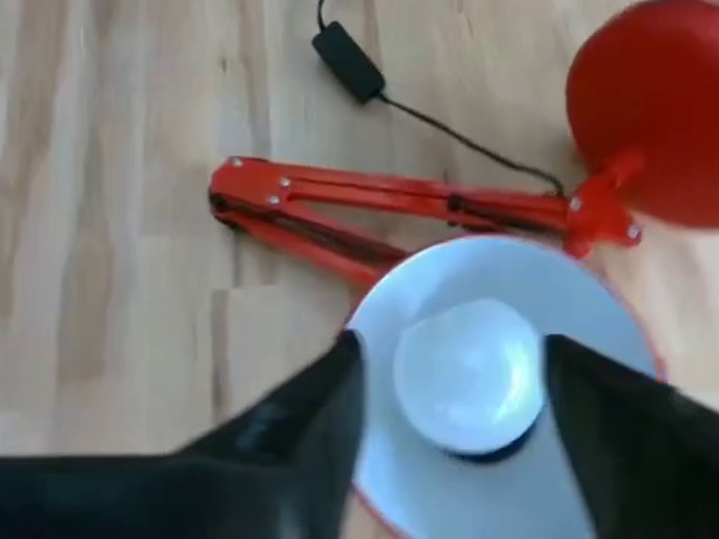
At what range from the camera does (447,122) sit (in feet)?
1.163

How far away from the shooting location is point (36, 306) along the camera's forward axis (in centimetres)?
31.7

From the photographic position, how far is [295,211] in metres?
0.303

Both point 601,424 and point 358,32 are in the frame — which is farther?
point 358,32

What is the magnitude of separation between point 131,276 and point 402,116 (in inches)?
8.41

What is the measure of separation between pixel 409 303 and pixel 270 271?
0.150 metres

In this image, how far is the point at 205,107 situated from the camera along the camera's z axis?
0.358 metres

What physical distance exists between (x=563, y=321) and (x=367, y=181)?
163 millimetres

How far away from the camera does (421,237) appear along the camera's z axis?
1.075 feet

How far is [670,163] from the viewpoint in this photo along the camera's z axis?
0.891ft

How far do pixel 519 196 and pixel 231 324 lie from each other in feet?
0.640

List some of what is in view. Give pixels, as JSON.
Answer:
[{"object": "bulb", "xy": [468, 376]}]

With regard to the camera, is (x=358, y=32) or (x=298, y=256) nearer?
(x=298, y=256)

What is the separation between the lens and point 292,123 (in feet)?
1.163

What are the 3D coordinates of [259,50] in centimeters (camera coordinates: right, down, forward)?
(-7.4, -16.5, 37.3)

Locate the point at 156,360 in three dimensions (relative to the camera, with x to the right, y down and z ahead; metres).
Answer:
(-0.121, 0.055, 0.306)

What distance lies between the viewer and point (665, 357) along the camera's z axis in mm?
303
